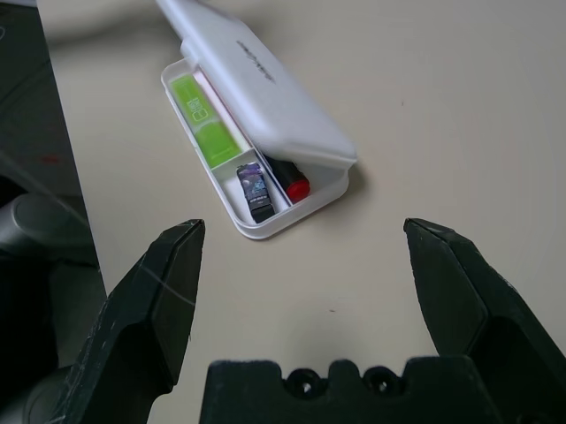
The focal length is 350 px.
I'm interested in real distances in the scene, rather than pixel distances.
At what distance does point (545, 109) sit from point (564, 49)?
0.217 ft

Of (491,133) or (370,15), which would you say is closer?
(491,133)

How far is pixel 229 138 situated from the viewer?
272 millimetres

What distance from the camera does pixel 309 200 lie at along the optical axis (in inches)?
9.17

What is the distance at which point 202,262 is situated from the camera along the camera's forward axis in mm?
235

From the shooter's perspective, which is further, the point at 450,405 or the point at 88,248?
the point at 88,248

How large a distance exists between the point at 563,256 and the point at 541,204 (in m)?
0.035

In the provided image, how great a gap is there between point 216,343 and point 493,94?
26.7cm

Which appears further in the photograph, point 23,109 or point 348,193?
point 23,109

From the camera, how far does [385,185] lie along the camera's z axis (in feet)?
0.789

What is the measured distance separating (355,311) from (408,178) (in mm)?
100

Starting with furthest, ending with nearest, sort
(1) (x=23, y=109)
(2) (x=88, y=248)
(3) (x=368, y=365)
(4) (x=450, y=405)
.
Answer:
(1) (x=23, y=109) → (2) (x=88, y=248) → (3) (x=368, y=365) → (4) (x=450, y=405)

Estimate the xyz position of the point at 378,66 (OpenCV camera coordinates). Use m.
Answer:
(0.086, -0.124, 0.296)

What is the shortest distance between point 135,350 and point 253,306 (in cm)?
14.1

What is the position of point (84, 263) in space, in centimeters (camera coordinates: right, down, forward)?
(-28.5, 7.7, 51.0)

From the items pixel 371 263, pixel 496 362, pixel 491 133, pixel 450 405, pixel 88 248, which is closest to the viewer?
pixel 450 405

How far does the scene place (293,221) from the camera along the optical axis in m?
0.236

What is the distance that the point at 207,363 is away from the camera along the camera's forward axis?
0.663ft

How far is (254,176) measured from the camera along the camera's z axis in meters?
0.248

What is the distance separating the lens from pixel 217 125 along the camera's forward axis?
0.278 metres

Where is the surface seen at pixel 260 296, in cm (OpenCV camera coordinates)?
(-1.1, 5.3, 21.7)

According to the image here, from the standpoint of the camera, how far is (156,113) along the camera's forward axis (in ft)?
1.029

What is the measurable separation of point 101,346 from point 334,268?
6.48 inches
